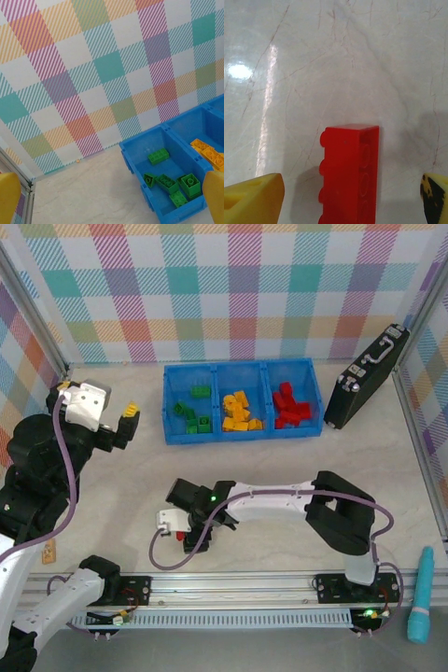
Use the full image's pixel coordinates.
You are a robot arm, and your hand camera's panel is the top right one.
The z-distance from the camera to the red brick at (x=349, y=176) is four inches.
